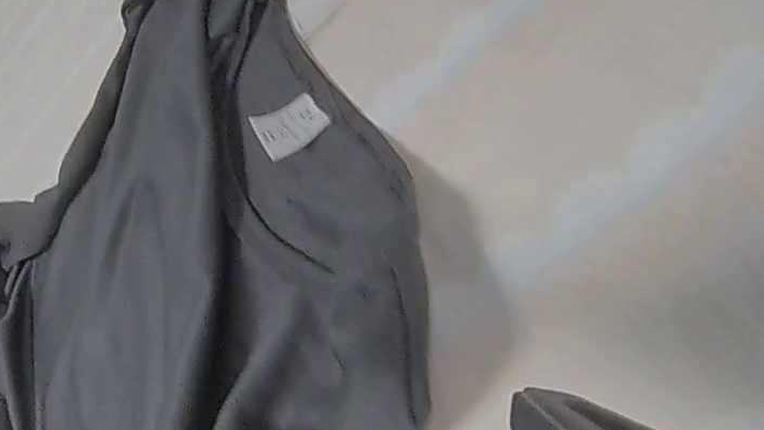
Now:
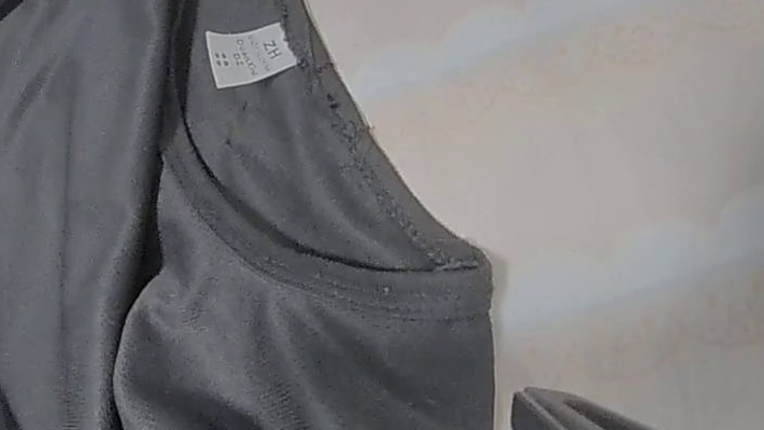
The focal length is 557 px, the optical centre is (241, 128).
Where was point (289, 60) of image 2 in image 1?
[323, 120]
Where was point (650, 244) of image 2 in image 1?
[653, 140]
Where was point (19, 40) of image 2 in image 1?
[101, 183]
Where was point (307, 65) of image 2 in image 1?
[337, 117]
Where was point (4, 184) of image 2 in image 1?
[117, 305]
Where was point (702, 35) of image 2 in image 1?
out of view
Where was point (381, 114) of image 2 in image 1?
[407, 131]
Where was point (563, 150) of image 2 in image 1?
[556, 99]
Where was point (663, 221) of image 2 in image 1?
[657, 118]
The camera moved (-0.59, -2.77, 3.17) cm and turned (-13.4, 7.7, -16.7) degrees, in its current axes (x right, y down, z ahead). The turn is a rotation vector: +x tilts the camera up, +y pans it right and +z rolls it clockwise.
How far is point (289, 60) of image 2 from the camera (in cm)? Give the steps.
Same point in image 1: (323, 120)
Lens distortion: small
With the camera's turn undone = (323, 120) rotated by (13.4, -7.7, 16.7) degrees = (267, 3)
Parallax in y = 3 − 60 = -57 px
Pixels from centre = 3 − 128 = -125 px
Depth = (focal length × move down − pixels from centre × move ahead) / parallax = (557 × (-2.77) − (-125) × 3.17) / (-57) = (-1542.89 − (-396.25)) / (-57) = -1146.64 / (-57) = 20.1 cm
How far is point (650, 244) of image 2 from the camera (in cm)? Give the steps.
Same point in image 1: (653, 140)
Lens distortion: too large to triangulate
Depth by eye ≈ 11.8 cm
